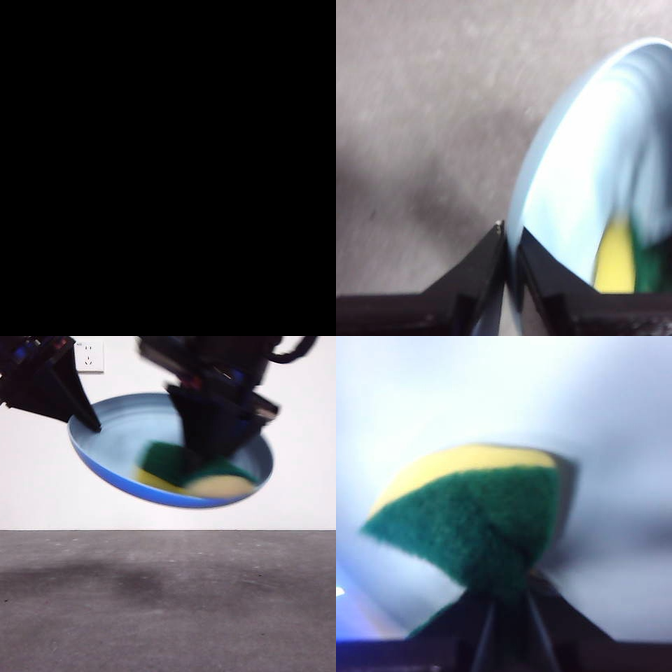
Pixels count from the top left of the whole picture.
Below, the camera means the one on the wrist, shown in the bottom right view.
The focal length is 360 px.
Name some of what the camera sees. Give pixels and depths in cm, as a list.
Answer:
- cloth [476, 521]: 11.8 cm

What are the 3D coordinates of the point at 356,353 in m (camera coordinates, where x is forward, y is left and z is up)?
(0.136, 0.054, 0.056)

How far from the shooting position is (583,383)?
12.8cm

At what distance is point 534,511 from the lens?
0.413 ft

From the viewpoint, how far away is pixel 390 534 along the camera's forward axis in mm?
141

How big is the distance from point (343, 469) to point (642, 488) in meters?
0.118

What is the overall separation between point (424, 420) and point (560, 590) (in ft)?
0.289

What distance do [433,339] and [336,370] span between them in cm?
4.0

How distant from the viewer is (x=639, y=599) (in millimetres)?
147

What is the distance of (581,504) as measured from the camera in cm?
14.0

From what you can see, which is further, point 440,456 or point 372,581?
point 372,581

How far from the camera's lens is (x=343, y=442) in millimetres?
147

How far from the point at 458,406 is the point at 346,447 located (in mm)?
49

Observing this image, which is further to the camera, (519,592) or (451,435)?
(451,435)

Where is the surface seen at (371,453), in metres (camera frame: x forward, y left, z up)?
(0.146, 0.053, 0.020)

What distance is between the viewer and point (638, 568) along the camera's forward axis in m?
0.143

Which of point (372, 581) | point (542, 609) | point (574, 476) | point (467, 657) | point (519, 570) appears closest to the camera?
point (467, 657)

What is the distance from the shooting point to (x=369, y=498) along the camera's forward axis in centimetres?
15.2
